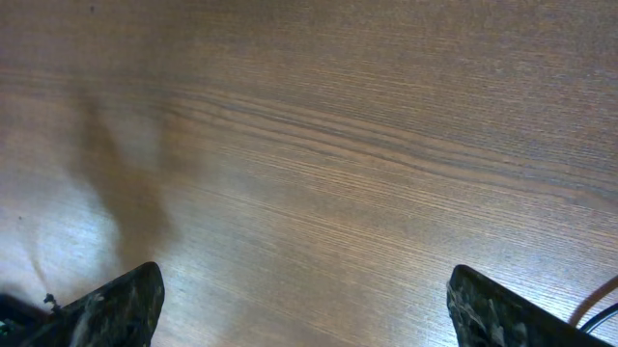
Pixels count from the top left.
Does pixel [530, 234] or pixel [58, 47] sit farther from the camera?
Pixel [58, 47].
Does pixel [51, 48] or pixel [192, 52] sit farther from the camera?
Pixel [51, 48].
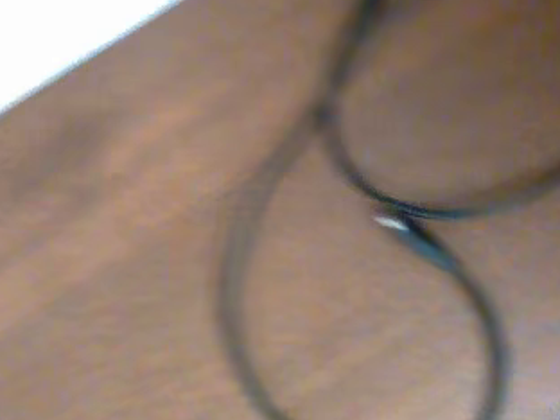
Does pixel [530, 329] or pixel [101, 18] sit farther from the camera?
Pixel [101, 18].
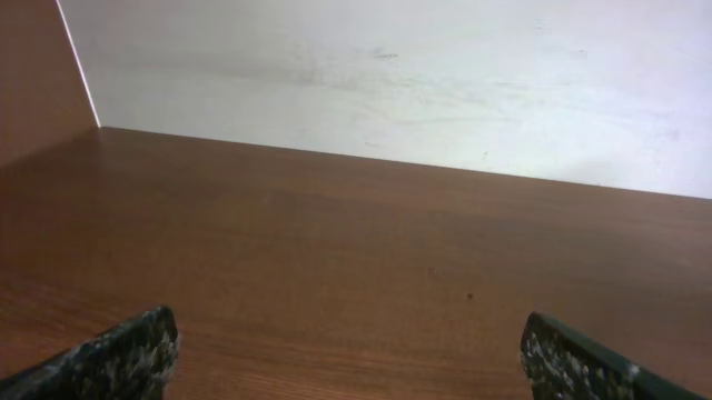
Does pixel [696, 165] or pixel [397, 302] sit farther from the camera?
Pixel [696, 165].
